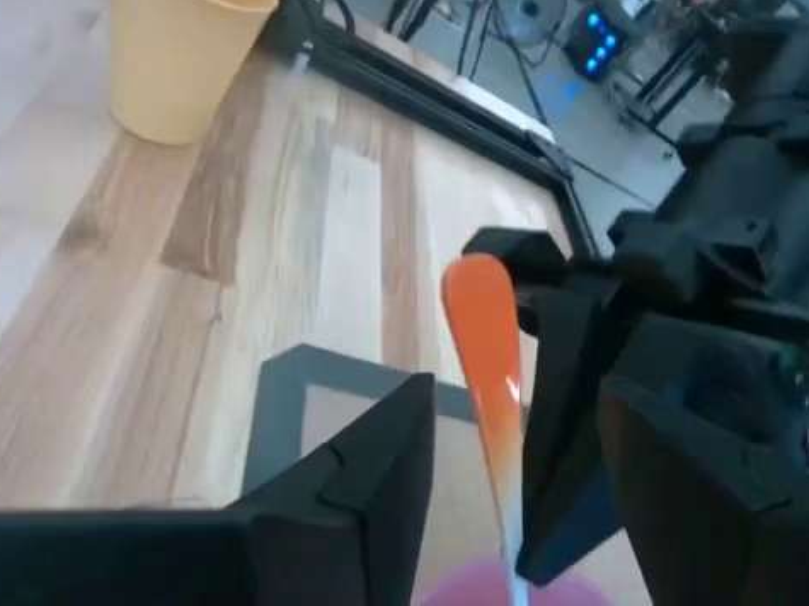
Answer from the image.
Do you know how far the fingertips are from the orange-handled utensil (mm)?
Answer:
23 mm
